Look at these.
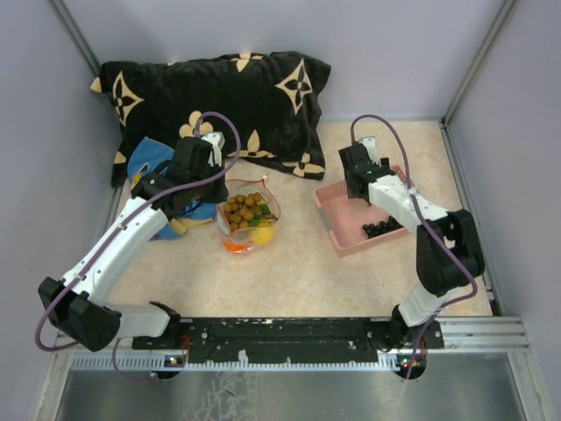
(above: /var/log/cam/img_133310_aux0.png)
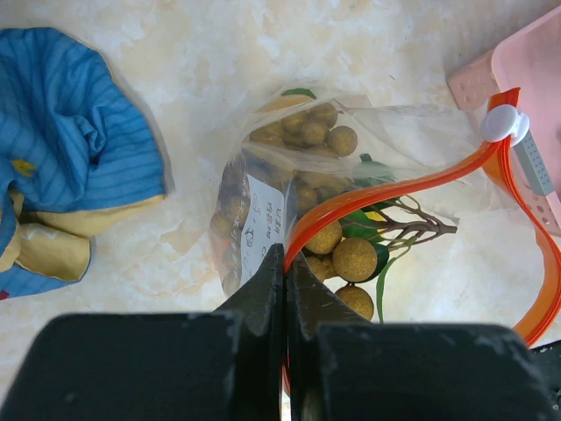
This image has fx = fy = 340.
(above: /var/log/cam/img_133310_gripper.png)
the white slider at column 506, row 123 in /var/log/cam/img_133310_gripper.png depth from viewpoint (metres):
0.125
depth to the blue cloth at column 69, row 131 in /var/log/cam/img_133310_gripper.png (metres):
0.281
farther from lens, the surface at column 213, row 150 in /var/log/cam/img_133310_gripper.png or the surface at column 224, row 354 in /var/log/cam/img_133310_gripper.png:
surface at column 213, row 150 in /var/log/cam/img_133310_gripper.png
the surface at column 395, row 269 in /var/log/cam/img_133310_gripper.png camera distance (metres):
0.389
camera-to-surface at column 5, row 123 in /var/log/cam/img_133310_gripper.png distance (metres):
0.253
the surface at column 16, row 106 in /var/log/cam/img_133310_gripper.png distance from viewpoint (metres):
0.266
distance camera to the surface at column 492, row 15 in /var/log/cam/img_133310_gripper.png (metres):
0.374
